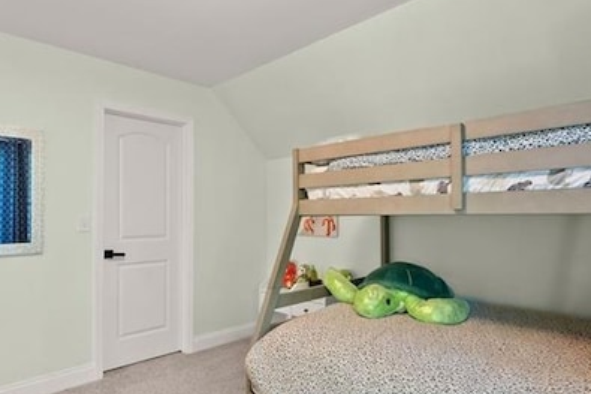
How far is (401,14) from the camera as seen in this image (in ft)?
7.44

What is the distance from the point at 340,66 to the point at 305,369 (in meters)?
1.98

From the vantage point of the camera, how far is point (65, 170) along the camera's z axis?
2758 millimetres

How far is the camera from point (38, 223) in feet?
8.58

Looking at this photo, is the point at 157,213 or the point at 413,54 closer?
the point at 413,54

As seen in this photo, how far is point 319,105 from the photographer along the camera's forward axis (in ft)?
10.5

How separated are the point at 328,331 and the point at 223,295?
2017mm

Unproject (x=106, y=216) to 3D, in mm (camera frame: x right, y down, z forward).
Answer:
(-1472, 154, 3060)

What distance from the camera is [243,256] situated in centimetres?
390

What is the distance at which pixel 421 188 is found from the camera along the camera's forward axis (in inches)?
70.0

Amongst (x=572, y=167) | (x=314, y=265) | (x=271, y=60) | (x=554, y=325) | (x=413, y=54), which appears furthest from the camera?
(x=314, y=265)

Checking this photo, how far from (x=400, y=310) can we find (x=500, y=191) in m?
1.00

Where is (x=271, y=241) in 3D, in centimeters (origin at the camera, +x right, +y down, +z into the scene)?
(-25, 47, 407)

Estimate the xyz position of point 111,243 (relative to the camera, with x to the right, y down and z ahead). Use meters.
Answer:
(-1.45, 0.37, 3.09)

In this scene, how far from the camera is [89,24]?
7.95 feet

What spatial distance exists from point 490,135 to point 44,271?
2795 mm

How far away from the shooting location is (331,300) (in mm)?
3371

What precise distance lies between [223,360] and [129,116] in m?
2.13

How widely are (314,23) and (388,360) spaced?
1.92m

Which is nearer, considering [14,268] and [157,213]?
[14,268]

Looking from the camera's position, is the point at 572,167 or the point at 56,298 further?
the point at 56,298

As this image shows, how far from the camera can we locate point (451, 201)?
5.39 feet

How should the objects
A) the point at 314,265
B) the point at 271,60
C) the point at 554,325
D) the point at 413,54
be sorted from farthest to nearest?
1. the point at 314,265
2. the point at 271,60
3. the point at 413,54
4. the point at 554,325
